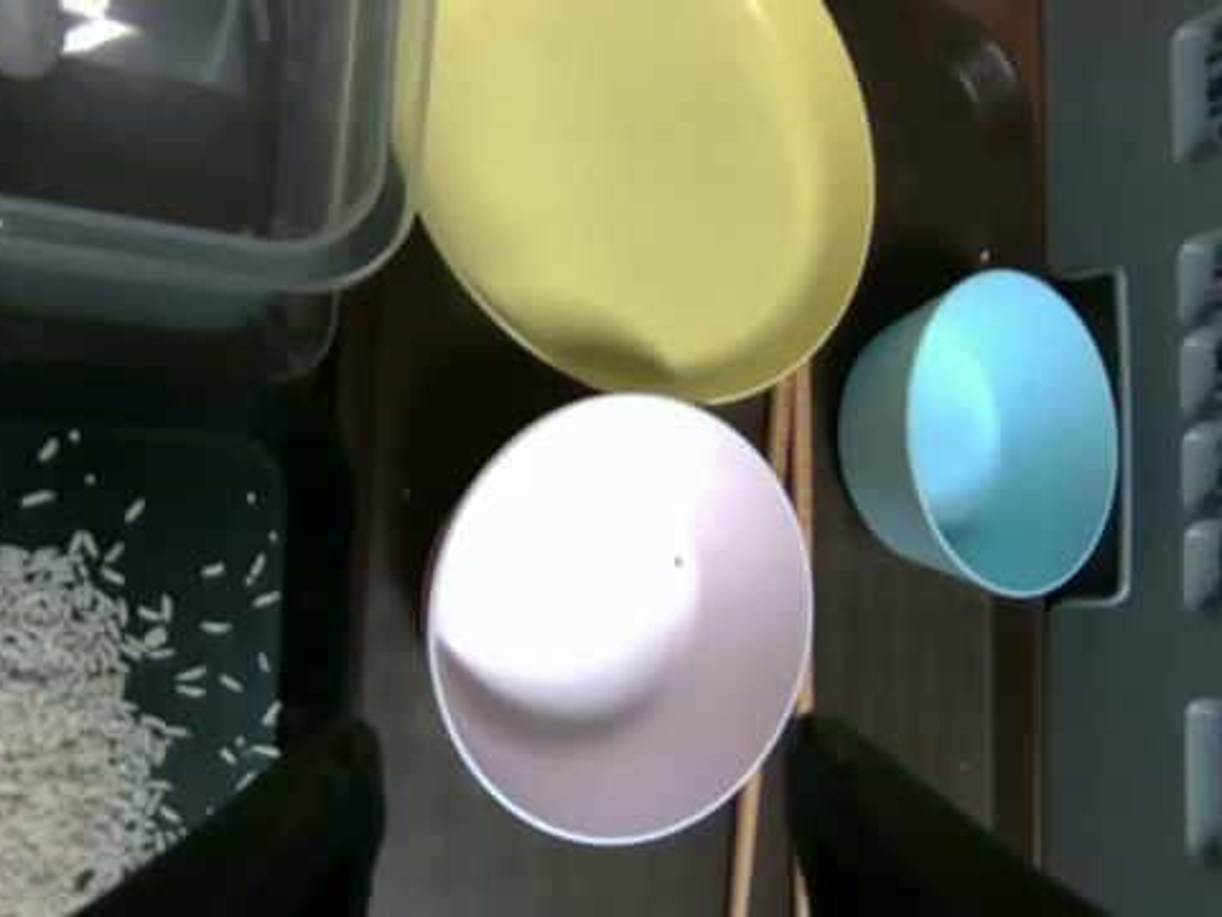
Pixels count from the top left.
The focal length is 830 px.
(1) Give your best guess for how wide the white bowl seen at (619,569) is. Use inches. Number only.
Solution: 4.5
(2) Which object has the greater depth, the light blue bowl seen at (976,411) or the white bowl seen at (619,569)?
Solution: light blue bowl
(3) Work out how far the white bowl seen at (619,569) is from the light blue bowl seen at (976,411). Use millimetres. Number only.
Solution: 183
